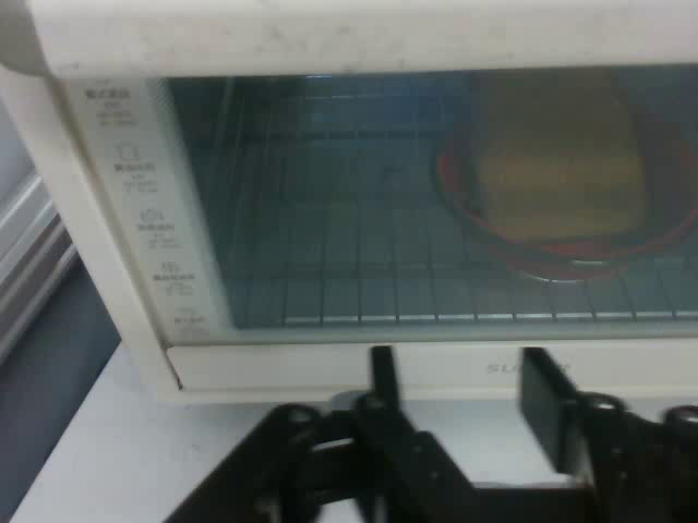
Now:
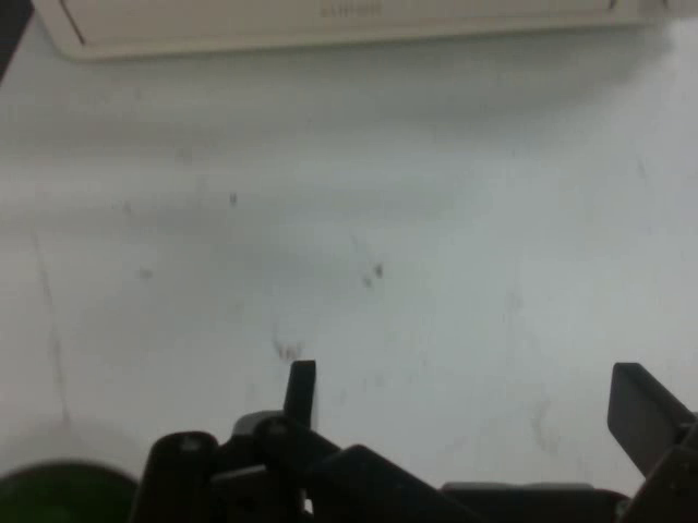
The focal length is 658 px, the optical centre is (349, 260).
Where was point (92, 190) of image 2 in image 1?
out of view
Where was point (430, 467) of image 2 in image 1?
out of view
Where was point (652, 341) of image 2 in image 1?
out of view
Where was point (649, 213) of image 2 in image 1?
out of view
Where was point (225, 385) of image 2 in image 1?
out of view
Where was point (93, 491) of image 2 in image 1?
out of view
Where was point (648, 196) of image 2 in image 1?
out of view
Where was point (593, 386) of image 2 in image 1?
out of view
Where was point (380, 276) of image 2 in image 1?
out of view
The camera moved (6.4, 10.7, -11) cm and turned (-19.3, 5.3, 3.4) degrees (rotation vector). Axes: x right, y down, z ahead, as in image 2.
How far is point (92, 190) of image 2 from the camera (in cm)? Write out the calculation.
Same point in image 1: out of view, so can't triangulate
Depth: about 48.5 cm
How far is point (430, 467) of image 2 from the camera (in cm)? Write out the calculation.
Same point in image 1: out of view, so can't triangulate
Depth: about 41.3 cm
